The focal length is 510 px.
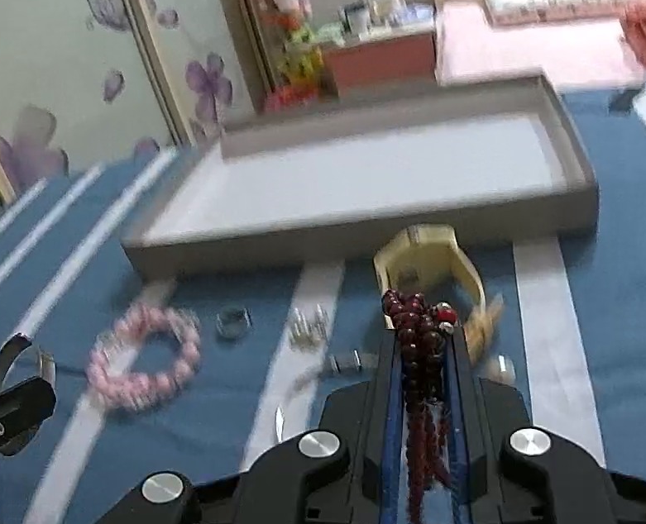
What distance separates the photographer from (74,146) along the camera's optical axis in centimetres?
127.3

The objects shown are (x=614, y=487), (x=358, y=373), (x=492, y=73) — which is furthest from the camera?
(x=492, y=73)

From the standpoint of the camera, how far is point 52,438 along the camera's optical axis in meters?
0.27

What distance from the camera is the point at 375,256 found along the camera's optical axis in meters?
0.31

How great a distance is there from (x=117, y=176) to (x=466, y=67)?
1140 millimetres

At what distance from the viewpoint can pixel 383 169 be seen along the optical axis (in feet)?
1.33

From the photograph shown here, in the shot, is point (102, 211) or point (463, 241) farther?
point (102, 211)

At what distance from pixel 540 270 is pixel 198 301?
8.53 inches

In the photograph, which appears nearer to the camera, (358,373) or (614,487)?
(614,487)

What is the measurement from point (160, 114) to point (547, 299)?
1657mm

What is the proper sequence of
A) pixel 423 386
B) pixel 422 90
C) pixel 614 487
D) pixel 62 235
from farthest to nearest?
pixel 62 235
pixel 422 90
pixel 423 386
pixel 614 487

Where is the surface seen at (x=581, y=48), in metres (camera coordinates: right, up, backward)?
(0.762, 0.644, -1.294)

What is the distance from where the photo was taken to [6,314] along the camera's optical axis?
0.41 meters

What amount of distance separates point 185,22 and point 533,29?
1295mm

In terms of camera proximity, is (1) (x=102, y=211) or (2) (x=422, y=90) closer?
(2) (x=422, y=90)

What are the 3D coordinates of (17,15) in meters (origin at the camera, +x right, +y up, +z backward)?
(-0.826, 0.591, -1.033)

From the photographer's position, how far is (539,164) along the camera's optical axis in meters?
0.34

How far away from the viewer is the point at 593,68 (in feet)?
3.85

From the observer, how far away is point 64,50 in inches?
47.90

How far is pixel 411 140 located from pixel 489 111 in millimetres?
76

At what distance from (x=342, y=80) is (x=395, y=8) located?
0.39 m

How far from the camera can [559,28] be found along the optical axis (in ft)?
4.82

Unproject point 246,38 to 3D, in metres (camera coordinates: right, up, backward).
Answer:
(-0.391, 1.031, -2.225)
